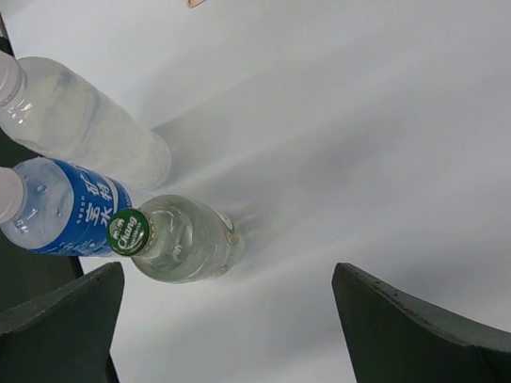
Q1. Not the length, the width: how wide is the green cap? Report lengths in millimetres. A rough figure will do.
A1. 25

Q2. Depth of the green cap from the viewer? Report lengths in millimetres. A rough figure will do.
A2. 203

